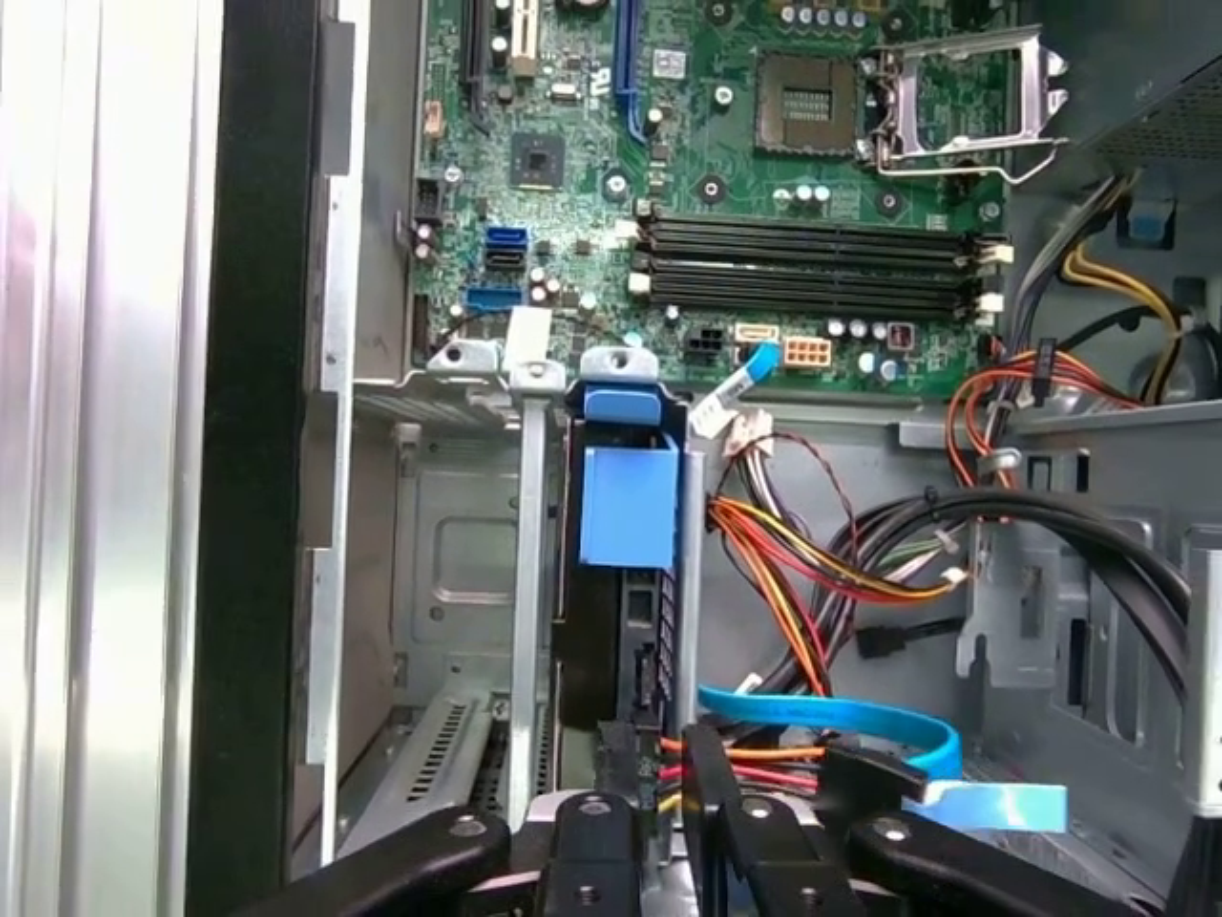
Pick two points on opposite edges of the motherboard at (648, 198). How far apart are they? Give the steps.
True size ≈ 24.1 cm
Edges: (417, 198), (1003, 198)
Size in the image = 1003 − 417 = 586 px
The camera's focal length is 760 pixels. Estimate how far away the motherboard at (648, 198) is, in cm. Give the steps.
Depth = focal length × true size ÷ size in the image = 760 × 24.1 ÷ 586 = 31.3 cm
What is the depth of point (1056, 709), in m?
0.27
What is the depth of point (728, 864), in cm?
10.4
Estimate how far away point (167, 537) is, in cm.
31.5
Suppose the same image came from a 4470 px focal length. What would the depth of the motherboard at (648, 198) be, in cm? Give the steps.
Depth = focal length × true size ÷ size in the image = 4470 × 24.1 ÷ 586 = 183.8 cm
